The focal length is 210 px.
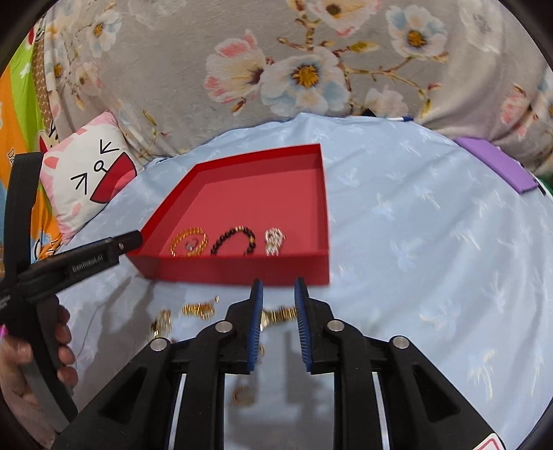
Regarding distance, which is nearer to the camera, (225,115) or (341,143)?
(341,143)

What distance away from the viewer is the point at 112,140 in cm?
51.3

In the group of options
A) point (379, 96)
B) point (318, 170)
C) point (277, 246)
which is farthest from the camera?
point (379, 96)

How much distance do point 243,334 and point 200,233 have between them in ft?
0.796

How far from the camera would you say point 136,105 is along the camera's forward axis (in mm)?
490

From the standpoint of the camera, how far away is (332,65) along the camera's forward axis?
0.398 meters

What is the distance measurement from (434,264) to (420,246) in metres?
0.029

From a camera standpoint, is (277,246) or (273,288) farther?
(277,246)

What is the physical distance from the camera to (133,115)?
20.39 inches

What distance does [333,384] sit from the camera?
0.402 feet

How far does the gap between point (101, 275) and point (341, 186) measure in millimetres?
428

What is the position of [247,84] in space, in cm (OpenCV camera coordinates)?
(-7.5, -36.1, 46.4)

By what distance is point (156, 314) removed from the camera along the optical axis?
0.201 metres

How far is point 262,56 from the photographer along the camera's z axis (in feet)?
1.306

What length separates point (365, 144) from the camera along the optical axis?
38.3 centimetres

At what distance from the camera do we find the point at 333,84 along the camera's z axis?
0.442 metres

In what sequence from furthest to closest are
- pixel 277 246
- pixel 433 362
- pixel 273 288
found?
pixel 277 246 > pixel 273 288 > pixel 433 362

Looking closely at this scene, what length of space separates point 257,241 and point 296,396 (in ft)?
0.587

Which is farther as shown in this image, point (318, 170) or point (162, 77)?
point (162, 77)

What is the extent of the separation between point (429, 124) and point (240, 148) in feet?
1.658

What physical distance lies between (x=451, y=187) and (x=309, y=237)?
0.863 ft

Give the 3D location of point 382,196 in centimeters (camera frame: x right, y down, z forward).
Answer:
(15.0, -4.1, 27.7)

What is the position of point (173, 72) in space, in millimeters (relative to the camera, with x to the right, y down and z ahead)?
(-276, -412, 421)
